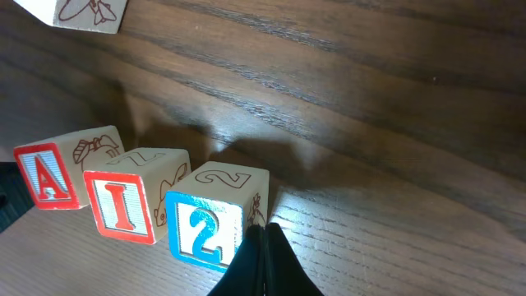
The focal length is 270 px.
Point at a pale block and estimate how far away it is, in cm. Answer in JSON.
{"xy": [218, 200], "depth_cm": 8.4}
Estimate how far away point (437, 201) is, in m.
0.093
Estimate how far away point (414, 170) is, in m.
0.092
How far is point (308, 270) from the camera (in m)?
0.119
